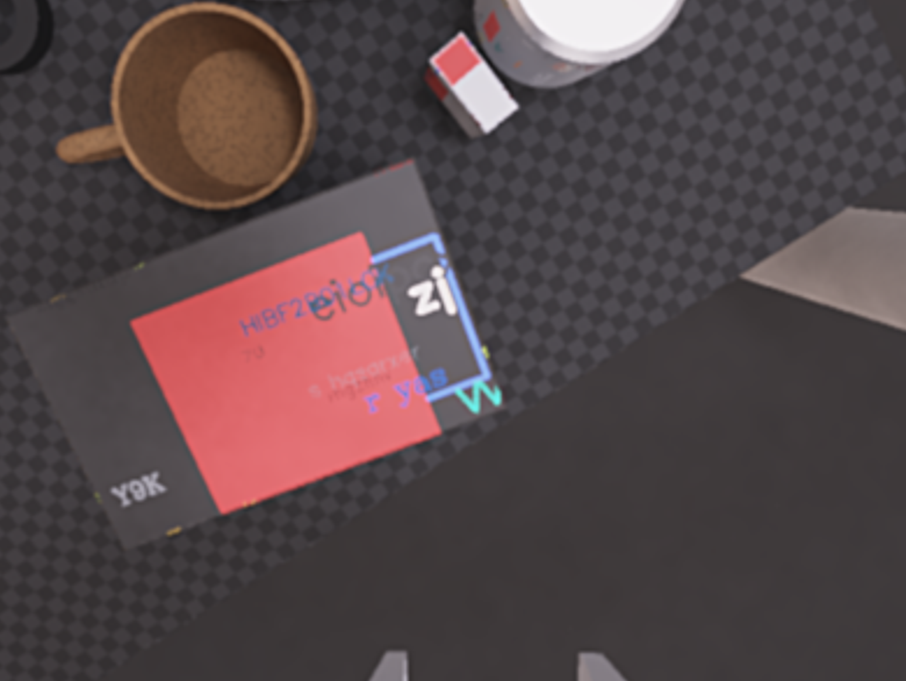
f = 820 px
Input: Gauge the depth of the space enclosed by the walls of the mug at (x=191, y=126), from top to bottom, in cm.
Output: 7.3 centimetres
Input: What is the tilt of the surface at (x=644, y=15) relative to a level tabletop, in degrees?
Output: 1 deg
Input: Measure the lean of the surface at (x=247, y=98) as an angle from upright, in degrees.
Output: 90 deg
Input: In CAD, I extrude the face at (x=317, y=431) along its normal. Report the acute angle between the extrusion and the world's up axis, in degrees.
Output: 0 deg
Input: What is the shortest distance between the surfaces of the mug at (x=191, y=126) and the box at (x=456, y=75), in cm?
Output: 5.3 centimetres
